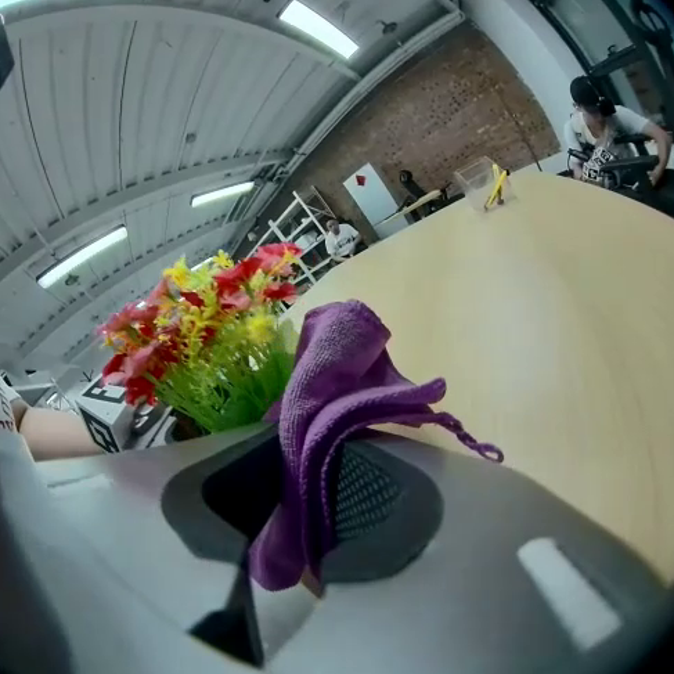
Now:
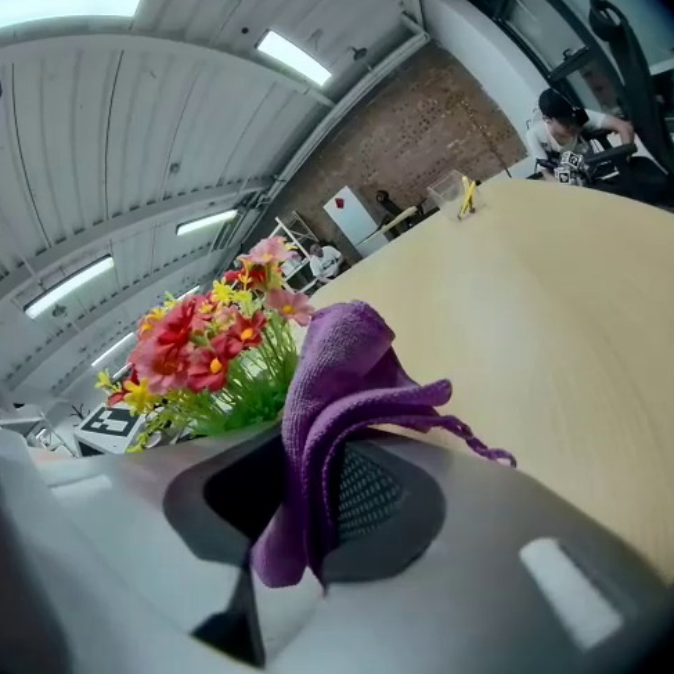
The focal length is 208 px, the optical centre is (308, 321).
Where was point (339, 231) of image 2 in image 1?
[358, 210]
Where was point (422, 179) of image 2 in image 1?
[449, 162]
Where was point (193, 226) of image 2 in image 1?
[208, 197]
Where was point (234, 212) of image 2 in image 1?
[251, 184]
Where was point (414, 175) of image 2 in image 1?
[441, 157]
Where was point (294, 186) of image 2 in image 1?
[314, 159]
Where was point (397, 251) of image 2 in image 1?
[416, 237]
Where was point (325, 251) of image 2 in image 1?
[342, 228]
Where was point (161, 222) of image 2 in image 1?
[175, 192]
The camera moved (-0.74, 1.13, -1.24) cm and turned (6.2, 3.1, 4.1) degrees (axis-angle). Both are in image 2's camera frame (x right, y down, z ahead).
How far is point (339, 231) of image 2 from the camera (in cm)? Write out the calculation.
Same point in image 1: (358, 210)
Lens distortion: too large to triangulate
Depth by eye ~ 393.8 cm
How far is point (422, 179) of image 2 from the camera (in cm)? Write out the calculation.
Same point in image 1: (449, 162)
Lens distortion: too large to triangulate
Depth by eye ~ 270.0 cm
